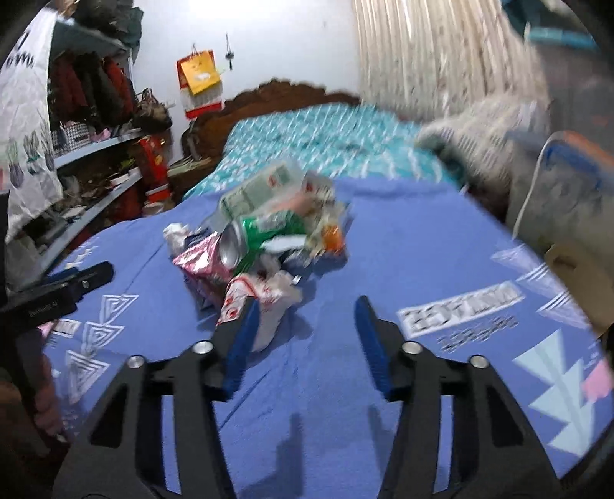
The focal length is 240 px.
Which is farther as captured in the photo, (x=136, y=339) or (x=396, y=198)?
(x=396, y=198)

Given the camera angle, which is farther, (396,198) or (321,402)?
(396,198)

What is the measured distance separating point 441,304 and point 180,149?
7.878 feet

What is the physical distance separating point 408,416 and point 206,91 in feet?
7.999

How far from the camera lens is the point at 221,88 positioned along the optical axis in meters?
1.740

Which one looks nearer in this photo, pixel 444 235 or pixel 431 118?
pixel 444 235

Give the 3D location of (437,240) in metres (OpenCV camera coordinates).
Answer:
(0.206, -0.011, 0.332)

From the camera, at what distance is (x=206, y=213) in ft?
1.738

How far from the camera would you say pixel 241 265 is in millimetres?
219

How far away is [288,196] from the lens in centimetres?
30.8

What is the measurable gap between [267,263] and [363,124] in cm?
180.7

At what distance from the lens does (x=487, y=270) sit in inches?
9.97

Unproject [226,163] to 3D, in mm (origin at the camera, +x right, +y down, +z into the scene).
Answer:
(-371, -389, 1012)

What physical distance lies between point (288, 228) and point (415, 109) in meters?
1.759

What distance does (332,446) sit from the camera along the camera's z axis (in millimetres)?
124

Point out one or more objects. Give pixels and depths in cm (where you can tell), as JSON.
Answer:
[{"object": "red-and-white wrapper", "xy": [261, 303]}, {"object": "can", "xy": [246, 242], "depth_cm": 23.3}]

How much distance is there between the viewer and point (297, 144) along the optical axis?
52.77 inches

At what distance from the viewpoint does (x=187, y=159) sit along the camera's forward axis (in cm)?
185.2
